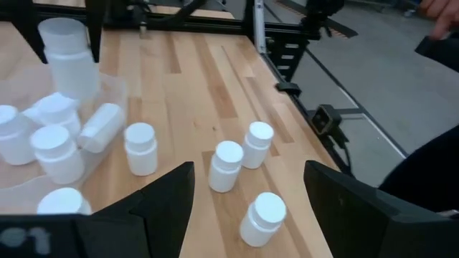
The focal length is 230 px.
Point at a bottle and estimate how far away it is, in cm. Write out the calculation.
Location: (267, 211)
Edges: (247, 212), (278, 228)
Apparent span = sqrt((278 - 247)**2 + (228 - 212)**2) = 35 px
Real span ~ 3.7 cm
Distance from the camera = focal length * real span / apparent span = 230 * 3.7 / 35 = 24.3 cm
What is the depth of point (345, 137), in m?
0.410
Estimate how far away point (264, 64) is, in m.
0.629
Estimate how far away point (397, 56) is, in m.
3.326
